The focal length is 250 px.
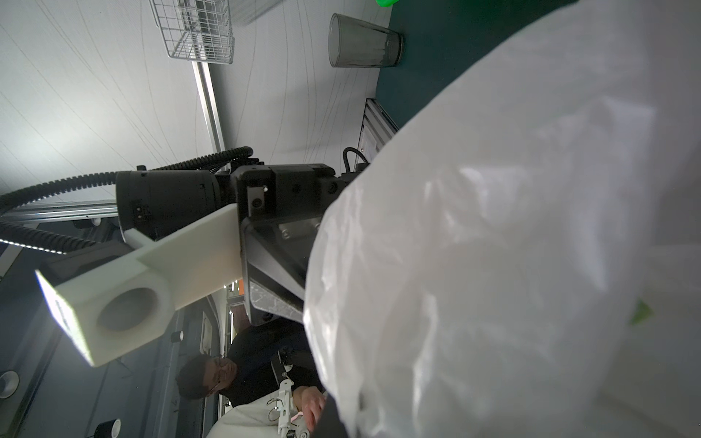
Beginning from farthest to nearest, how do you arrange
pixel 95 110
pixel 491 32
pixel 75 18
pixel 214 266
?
pixel 95 110, pixel 75 18, pixel 491 32, pixel 214 266

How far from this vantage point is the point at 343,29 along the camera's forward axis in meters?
0.466

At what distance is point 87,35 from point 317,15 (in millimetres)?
437

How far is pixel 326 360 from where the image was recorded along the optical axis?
71mm

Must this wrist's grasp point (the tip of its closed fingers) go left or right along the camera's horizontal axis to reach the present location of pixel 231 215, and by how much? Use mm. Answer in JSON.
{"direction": "left", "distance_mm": 78}

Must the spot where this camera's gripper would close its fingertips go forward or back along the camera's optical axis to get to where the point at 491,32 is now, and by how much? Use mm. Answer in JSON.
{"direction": "forward", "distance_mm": 228}

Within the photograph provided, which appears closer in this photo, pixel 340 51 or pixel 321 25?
pixel 340 51

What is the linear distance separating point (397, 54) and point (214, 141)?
48.8 cm

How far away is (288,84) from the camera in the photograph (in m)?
0.626

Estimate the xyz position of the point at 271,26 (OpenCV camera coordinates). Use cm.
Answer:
(-19.4, -38.7, 54.2)

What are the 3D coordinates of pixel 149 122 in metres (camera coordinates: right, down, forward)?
(-0.498, -0.202, 0.583)

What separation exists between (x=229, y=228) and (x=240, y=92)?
58.2 centimetres

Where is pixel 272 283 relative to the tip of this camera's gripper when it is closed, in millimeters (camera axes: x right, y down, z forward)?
(-49, -14, 43)

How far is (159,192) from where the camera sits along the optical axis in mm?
171

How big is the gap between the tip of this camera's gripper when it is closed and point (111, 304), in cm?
10.7

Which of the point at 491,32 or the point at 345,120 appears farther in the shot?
the point at 345,120

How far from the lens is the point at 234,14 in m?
0.509

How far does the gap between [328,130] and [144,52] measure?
0.427 meters

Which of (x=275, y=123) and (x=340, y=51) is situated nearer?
(x=340, y=51)

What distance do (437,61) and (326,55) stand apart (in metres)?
0.311

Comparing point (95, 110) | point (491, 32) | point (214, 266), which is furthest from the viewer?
point (95, 110)

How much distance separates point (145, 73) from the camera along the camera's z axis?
0.522 metres

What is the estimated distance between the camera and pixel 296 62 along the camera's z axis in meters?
0.599

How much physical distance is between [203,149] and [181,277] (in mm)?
647

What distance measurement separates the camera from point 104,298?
3.87 inches

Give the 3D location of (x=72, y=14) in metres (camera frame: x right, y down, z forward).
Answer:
(-0.510, -0.329, 0.437)

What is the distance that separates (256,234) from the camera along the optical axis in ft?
0.446
